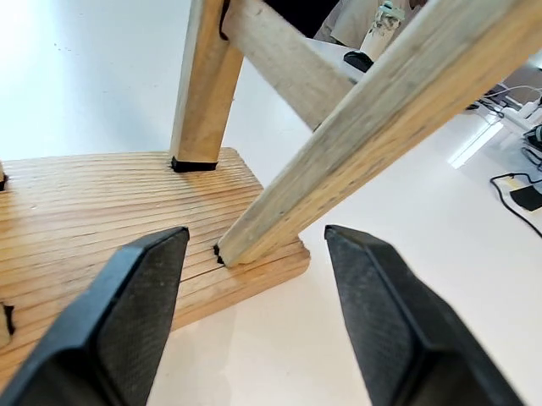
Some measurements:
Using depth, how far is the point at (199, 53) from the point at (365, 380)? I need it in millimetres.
170 millimetres.
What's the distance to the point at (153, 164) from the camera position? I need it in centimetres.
18.6 centimetres.
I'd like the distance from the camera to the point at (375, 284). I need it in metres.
0.064 metres.
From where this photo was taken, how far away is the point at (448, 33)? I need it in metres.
0.060 metres.
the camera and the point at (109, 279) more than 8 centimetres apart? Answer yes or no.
No.
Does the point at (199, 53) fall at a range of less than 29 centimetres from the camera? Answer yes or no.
Yes.
